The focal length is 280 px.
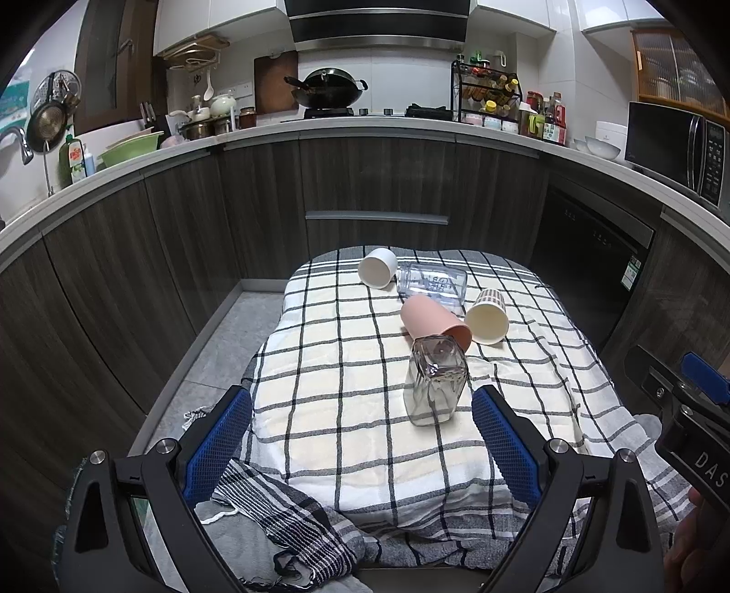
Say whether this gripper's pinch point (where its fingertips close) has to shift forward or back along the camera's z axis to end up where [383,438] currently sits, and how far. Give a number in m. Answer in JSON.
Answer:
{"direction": "forward", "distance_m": 0.173}

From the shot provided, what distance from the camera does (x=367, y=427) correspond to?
316mm

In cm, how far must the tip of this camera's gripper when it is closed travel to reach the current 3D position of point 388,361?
27.9

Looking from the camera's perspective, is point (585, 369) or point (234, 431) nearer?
point (234, 431)

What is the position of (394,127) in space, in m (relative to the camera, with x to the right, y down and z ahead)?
(0.120, -0.677, 0.876)

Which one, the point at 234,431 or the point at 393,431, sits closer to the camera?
the point at 234,431

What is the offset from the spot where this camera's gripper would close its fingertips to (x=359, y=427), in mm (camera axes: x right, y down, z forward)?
(-3, 105, 185)

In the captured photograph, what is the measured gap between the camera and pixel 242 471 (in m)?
0.218

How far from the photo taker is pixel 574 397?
0.995ft

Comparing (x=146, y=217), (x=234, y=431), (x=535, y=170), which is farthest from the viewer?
(x=535, y=170)

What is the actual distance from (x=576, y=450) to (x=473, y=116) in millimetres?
1373

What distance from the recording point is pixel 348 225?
1.143 m

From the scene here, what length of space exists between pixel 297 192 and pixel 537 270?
3.526ft

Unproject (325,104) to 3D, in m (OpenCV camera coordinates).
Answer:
(-0.171, -0.950, 1.035)

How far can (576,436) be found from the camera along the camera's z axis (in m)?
0.268

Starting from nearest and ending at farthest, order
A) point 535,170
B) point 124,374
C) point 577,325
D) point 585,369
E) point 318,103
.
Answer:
1. point 585,369
2. point 124,374
3. point 577,325
4. point 535,170
5. point 318,103

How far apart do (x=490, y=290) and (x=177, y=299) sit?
1.006m

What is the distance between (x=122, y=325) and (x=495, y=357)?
0.945m

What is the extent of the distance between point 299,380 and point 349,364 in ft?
0.249

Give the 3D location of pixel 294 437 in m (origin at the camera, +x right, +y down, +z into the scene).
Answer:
(-0.081, 0.151, 0.301)

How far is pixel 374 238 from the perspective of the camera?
116.8 cm

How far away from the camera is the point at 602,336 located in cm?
59.5

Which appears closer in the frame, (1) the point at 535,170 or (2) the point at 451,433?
(2) the point at 451,433

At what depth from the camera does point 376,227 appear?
1.137 meters

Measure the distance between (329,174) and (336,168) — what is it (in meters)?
0.037

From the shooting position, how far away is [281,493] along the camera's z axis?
0.205 meters

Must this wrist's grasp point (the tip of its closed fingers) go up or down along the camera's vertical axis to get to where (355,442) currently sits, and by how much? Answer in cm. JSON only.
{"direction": "down", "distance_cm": 11.7}
